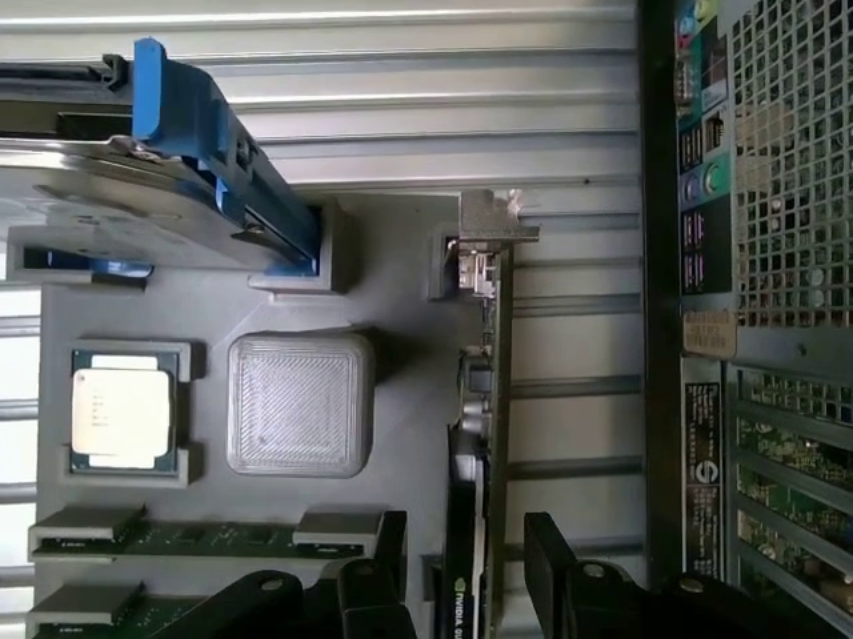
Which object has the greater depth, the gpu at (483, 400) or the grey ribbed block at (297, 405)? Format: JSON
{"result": "gpu"}
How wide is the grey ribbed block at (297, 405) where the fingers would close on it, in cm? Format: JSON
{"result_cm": 2.8}
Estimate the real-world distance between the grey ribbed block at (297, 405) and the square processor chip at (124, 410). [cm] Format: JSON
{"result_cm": 16.5}
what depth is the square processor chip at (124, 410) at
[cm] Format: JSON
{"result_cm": 22.7}
